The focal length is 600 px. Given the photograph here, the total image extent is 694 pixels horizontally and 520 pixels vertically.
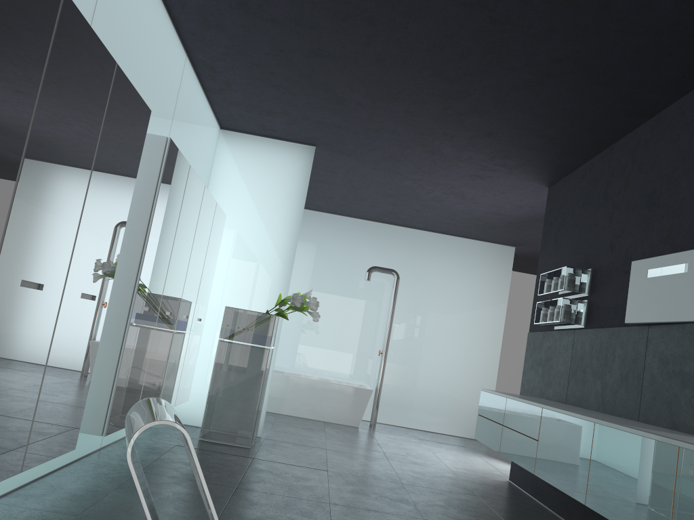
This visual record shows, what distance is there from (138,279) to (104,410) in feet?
3.13

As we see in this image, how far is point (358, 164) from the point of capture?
27.4 feet

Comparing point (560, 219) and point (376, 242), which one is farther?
point (376, 242)

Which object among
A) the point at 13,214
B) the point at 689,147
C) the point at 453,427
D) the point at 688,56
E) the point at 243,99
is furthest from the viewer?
the point at 453,427

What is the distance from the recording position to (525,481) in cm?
692

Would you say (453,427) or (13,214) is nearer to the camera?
(13,214)

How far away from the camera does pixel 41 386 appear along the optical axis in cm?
308

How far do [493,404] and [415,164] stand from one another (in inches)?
131

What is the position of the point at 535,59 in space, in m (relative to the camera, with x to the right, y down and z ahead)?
(1.52, -1.71, 4.83)

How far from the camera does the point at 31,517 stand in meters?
3.43

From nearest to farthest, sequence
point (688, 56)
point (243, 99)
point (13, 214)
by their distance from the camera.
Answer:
point (13, 214) → point (688, 56) → point (243, 99)

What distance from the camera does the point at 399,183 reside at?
8915mm

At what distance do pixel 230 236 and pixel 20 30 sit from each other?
5.34m

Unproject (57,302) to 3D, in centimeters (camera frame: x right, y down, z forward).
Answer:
(-149, 15, 309)

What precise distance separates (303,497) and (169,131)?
3549 mm

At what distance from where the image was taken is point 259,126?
753cm

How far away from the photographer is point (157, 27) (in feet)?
16.2

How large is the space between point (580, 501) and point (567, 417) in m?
0.62

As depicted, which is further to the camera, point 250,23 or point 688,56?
point 250,23

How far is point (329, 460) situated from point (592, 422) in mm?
3486

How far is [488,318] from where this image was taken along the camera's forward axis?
11.6 m

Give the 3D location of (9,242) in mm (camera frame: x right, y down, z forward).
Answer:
(-1423, -131, 2530)

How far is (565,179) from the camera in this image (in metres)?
7.37
